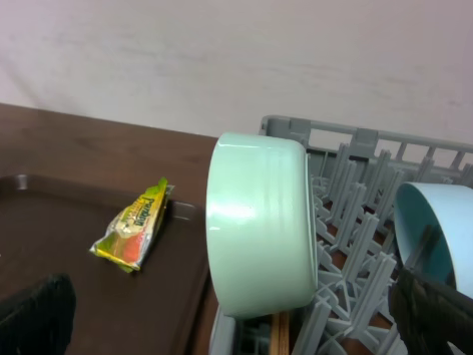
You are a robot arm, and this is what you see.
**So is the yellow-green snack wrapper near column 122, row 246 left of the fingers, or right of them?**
left

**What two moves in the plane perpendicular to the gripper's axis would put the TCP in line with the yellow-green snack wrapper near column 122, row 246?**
left 10.6 centimetres, down 12.4 centimetres

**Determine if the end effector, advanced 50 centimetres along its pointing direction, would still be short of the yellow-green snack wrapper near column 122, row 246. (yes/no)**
no

